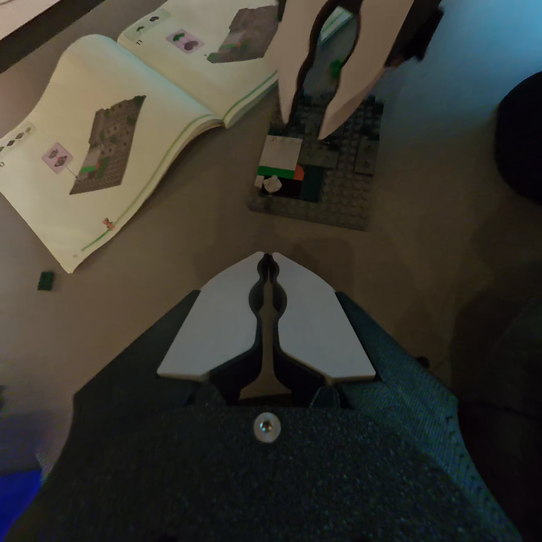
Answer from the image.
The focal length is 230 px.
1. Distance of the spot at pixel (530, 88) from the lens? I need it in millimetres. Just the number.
190
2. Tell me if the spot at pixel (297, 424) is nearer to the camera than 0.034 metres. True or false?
false
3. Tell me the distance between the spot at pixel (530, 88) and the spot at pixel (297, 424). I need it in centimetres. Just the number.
31.4
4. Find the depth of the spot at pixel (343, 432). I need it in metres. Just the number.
0.049
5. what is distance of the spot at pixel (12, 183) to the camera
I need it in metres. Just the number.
0.218
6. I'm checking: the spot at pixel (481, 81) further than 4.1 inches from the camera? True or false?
true
